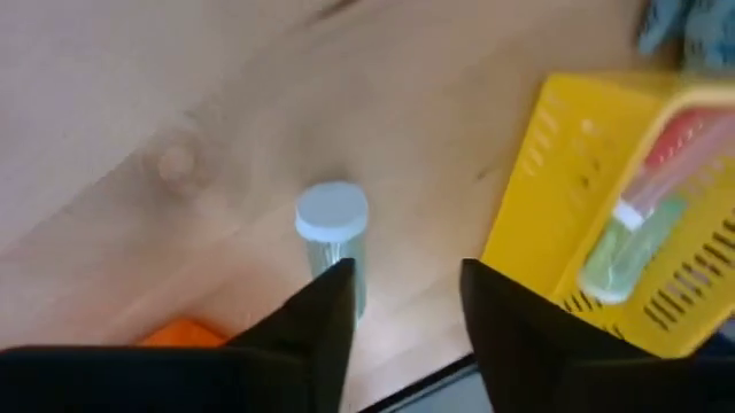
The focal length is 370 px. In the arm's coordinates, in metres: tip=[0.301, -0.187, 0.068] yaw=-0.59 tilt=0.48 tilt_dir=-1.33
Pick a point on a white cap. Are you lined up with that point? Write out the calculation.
White cap: pixel (333, 202)
Spot straight below the gripper: (336, 162)
Offset right in the image ≈ -0.007 m
Offset up in the image ≈ -0.008 m
Image right, in the arm's axes = (cos(yaw), sin(yaw)) = (cos(-0.59), sin(-0.59)) = (0.831, -0.556)
Image up, in the arm's axes = (-sin(yaw), cos(yaw)) = (0.556, 0.831)
Move = offset right × image right + offset up × image up = -0.007 × (0.831, -0.556) + (-0.008) × (0.556, 0.831) = (-0.010, -0.003) m
New position = tip + move = (0.301, -0.187) + (-0.010, -0.003) = (0.291, -0.190) m
Distance to move = √((-0.010)² + (-0.003)²) = 0.010 m
Lined up (within 0.02 m)? 0.010 < 0.02, so yes
